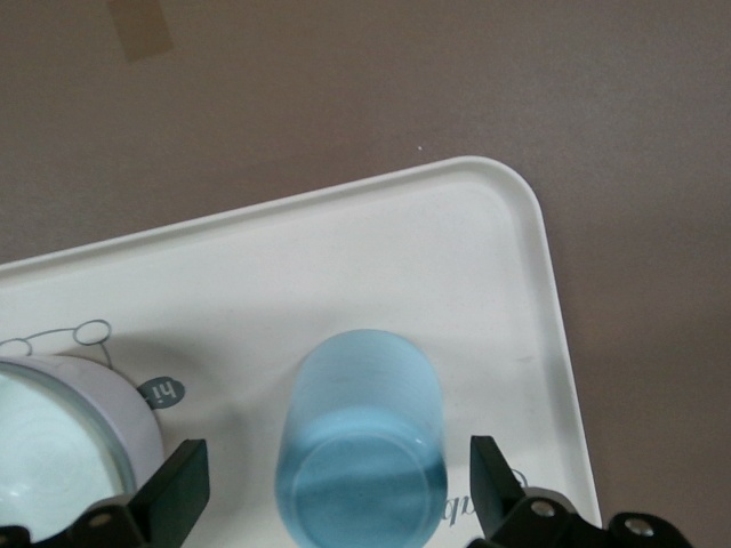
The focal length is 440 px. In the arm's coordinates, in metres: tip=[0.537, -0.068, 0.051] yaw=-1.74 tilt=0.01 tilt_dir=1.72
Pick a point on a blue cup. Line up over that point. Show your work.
Blue cup: pixel (362, 440)
Where the gripper would land: (341, 446)
Error right in the picture ≈ 0.008 m
Error up in the picture ≈ 0.017 m
Picture right, in the arm's axes = (cos(yaw), sin(yaw)) = (cos(-1.74), sin(-1.74)) = (-0.168, -0.986)
Picture up, in the arm's axes = (-sin(yaw), cos(yaw)) = (0.986, -0.168)
Move = error right * picture right + error up * picture up = 0.008 * (-0.168, -0.986) + 0.017 * (0.986, -0.168) = (0.015, -0.011) m
New position = tip + move = (0.537, -0.068) + (0.015, -0.011) = (0.552, -0.079) m
Distance to move = sqrt(0.015^2 + (-0.011)^2) = 0.019 m
Lined up before the move (within 0.02 m)? 0.019 < 0.02, so yes
